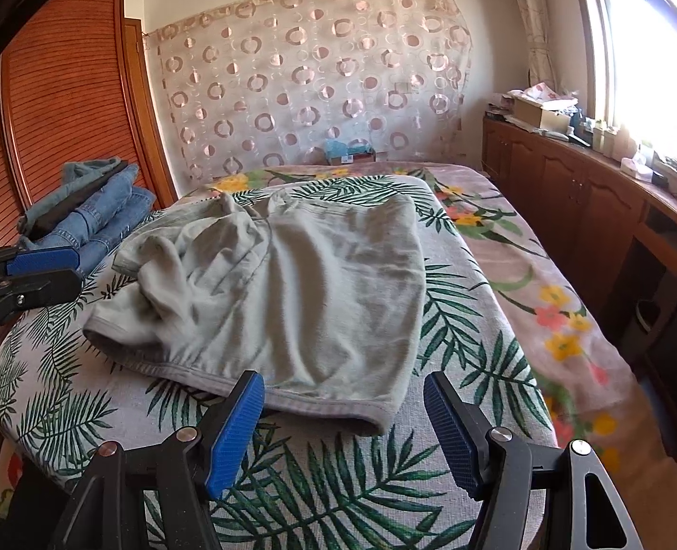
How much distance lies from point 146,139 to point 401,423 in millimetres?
1607

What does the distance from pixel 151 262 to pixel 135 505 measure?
9.78 inches

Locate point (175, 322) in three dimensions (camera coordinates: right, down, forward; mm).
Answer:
(-120, 32, 190)

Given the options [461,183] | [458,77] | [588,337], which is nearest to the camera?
[588,337]

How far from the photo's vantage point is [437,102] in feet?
5.645

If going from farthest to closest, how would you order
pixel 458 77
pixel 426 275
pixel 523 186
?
pixel 458 77 → pixel 523 186 → pixel 426 275

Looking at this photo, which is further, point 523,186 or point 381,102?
point 381,102

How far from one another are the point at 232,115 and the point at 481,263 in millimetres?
1996

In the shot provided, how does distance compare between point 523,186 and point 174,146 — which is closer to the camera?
point 523,186

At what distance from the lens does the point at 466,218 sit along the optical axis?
877 millimetres

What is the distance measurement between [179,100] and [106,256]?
209.0 centimetres

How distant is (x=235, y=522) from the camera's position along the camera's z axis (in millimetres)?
95

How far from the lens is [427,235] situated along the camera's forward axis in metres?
0.284

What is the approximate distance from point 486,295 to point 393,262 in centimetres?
8.1

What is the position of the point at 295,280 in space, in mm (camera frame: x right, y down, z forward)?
(-34, 4, 233)

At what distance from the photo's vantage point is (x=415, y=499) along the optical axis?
3.95 inches

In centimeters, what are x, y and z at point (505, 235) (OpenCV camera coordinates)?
(50.3, -13.1, 78.1)

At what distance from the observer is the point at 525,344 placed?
458 mm

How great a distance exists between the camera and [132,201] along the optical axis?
443 mm

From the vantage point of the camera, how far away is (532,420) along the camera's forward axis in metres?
0.115

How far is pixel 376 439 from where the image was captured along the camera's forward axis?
129mm

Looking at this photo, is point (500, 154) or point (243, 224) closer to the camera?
point (243, 224)

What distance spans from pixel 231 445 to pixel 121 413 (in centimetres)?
14.4
